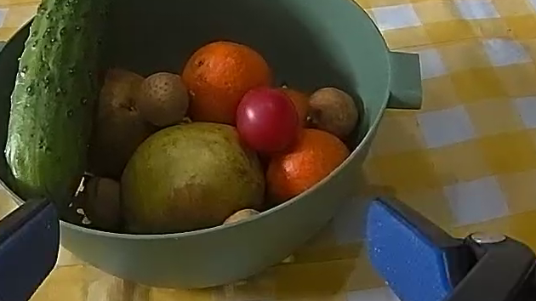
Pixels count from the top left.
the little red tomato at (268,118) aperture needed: 2.9 cm
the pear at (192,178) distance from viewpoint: 27.0 cm
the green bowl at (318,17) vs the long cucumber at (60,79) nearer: the long cucumber
